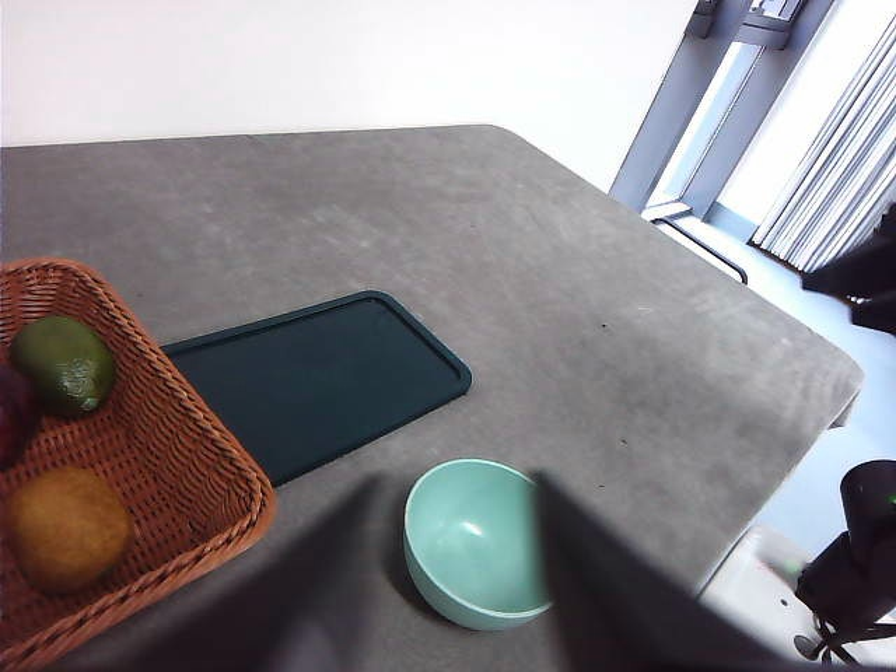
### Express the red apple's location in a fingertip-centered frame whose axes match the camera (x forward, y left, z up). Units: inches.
[10.4, 10.5, -0.6]

